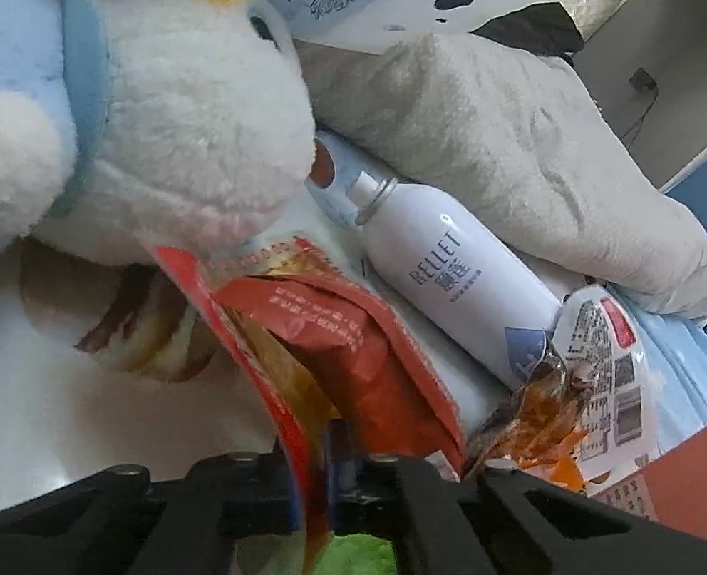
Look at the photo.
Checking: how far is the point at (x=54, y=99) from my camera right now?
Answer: 10.3 centimetres
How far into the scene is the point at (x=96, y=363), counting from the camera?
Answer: 16.0 centimetres
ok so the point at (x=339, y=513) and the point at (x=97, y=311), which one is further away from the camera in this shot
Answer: the point at (x=97, y=311)
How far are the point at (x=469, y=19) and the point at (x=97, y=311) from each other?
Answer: 22.3 centimetres
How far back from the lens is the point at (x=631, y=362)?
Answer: 28.7 centimetres
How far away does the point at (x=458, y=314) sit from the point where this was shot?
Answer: 27.3 centimetres
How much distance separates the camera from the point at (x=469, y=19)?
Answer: 24.6 centimetres
